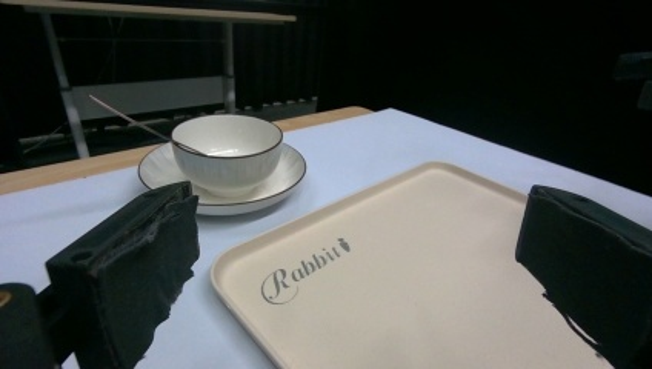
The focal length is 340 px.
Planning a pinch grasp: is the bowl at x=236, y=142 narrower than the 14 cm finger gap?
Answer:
yes
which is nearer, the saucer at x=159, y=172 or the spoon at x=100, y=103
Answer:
saucer
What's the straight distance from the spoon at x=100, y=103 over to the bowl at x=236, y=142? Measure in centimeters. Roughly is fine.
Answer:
150
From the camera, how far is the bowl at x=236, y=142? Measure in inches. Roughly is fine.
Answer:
16
